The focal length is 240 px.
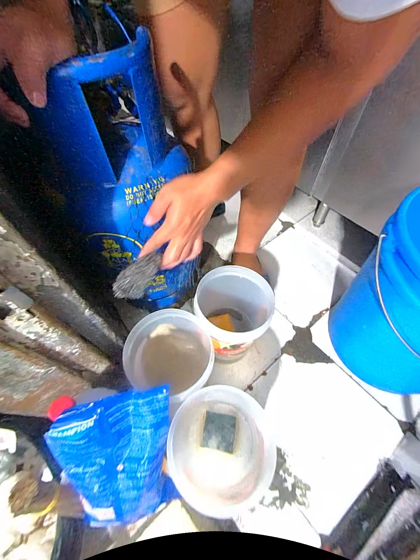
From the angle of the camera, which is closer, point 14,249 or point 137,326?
point 14,249

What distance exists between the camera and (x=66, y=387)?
16.48 inches

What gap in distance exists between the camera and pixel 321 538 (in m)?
0.459

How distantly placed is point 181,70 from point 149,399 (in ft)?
1.963

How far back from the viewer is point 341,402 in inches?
23.22

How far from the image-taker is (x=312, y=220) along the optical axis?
0.919 m

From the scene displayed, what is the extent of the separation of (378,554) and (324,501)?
0.096m

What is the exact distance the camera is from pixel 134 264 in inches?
14.83

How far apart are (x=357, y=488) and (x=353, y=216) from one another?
2.222ft

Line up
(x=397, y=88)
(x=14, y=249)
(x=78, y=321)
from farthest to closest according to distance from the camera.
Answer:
(x=397, y=88) > (x=78, y=321) > (x=14, y=249)

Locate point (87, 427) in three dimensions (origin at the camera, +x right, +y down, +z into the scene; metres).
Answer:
(-0.168, 0.203, 0.332)

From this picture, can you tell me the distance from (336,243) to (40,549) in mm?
1143

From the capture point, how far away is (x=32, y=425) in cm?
62.1

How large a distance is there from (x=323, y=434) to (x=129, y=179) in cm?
67.2

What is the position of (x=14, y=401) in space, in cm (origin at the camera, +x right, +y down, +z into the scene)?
(-28.4, 17.7, 35.1)

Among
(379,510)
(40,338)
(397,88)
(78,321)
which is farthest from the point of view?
(397,88)

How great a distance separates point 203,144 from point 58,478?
82.2 centimetres

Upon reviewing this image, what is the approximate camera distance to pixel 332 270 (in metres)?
0.801

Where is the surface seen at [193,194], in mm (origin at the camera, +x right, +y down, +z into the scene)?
(-25, -129, 363)

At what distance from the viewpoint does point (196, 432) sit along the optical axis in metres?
0.538

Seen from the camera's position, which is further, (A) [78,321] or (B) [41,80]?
(A) [78,321]

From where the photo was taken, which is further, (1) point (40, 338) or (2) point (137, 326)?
(2) point (137, 326)

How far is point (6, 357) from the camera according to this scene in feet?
0.937
